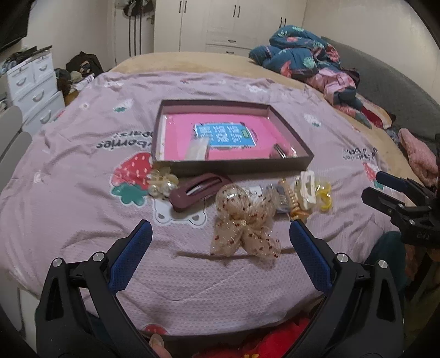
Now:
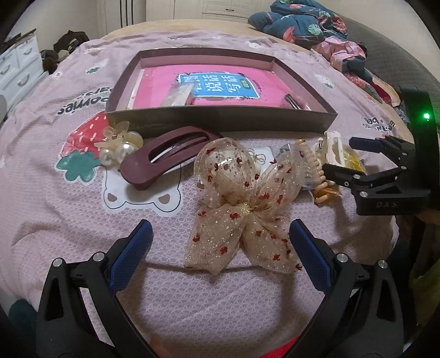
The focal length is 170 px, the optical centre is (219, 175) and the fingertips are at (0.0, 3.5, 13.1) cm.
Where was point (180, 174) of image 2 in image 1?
[204, 203]
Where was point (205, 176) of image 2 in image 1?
[221, 205]
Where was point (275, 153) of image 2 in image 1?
[263, 189]
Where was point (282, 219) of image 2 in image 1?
[265, 228]
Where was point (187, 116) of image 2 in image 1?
[205, 164]
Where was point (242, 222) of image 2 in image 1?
[241, 229]
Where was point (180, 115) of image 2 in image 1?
[201, 164]
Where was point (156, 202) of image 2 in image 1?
[190, 219]
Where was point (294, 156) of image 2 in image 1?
[273, 192]
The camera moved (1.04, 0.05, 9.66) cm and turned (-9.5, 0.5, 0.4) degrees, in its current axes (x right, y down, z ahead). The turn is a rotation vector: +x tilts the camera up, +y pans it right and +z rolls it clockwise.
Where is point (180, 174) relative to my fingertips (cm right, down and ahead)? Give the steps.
In image 1: (204, 203)
Lens distortion: small
Corrected for the turn = (204, 203) rotated by (9.5, -0.5, -0.4) degrees = (203, 175)
Shift in x = 203 - 180 = 23 px
Pixels from centre = 203 - 219 = -16 px
Depth = (focal length × move right - pixels from centre × move ahead) / shift = (170 × 1.04 - (-16) × 9.66) / 23 = (176.8 - (-154.56)) / 23 = 331.36 / 23 = 14.4 cm
Right of the camera = (x - centre x) × depth / focal length = (180 - 219) × 14.4 / 170 = -3.3 cm
Down from the camera = (y - centre y) × depth / focal length = (174 - 175) × 14.4 / 170 = -0.1 cm
From the fingertips = (right, down, depth) - fingertips = (-3.3, -0.1, 14.4) - (0.0, 3.5, 13.1) = (-3.3, -3.6, 1.3) cm
If I closed now, would that point be between the fingertips? no
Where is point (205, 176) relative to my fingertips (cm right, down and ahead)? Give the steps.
In image 1: (221, 205)
Lens distortion: small
Corrected for the turn = (221, 205) rotated by (9.5, -0.5, -0.4) degrees = (220, 176)
Shift in x = 220 - 205 = 15 px
Pixels from centre = 220 - 219 = 1 px
Depth = (focal length × move right - pixels from centre × move ahead) / shift = (170 × 1.04 - 1 × 9.66) / 15 = (176.8 - 9.66) / 15 = 167.14 / 15 = 11.1 cm
Right of the camera = (x - centre x) × depth / focal length = (205 - 219) × 11.1 / 170 = -0.9 cm
Down from the camera = (y - centre y) × depth / focal length = (176 - 175) × 11.1 / 170 = 0.1 cm
From the fingertips = (right, down, depth) - fingertips = (-0.9, 0.1, 11.1) - (0.0, 3.5, 13.1) = (-0.9, -3.4, -2.0) cm
If I closed now, would that point be between the fingertips? no
